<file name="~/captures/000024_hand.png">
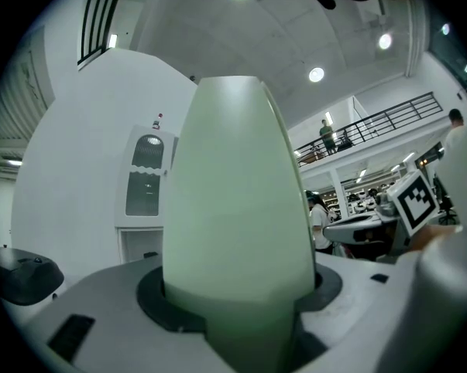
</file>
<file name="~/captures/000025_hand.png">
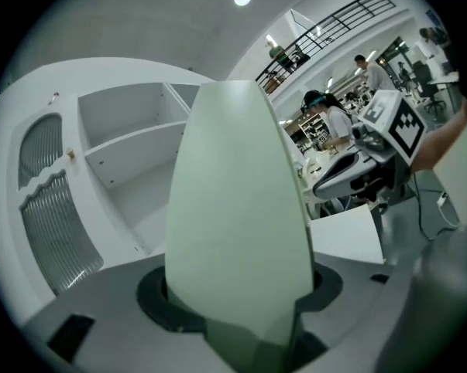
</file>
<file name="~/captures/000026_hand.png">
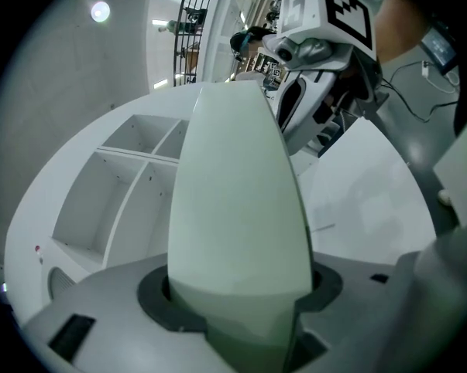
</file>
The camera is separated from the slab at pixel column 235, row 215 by 0.05 m.
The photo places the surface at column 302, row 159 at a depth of 0.69 m.
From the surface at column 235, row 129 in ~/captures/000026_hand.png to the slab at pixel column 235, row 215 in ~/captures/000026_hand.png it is 0.06 m.
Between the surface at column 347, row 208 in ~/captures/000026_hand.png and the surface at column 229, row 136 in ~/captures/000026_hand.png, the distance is 0.65 m.
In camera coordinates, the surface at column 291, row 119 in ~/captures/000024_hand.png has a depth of 3.99 m.
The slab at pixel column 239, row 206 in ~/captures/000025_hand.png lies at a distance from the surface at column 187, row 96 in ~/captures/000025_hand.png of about 0.83 m.
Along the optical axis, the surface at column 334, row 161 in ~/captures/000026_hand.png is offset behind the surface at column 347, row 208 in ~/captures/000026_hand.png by 0.13 m.
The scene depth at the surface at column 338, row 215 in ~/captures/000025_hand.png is 0.53 m.
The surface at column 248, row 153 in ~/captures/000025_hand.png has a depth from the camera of 0.08 m.
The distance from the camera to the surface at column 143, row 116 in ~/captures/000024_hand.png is 0.89 m.
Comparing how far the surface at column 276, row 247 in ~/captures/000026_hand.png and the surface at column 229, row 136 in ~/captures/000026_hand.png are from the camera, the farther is the surface at column 229, row 136 in ~/captures/000026_hand.png.
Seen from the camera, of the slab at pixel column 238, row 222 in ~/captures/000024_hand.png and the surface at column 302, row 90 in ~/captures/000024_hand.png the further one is the surface at column 302, row 90 in ~/captures/000024_hand.png.
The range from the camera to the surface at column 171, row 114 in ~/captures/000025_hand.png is 0.49 m.
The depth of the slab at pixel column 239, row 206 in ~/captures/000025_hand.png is 0.07 m.
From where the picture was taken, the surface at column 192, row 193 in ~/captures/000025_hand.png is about 0.07 m away.
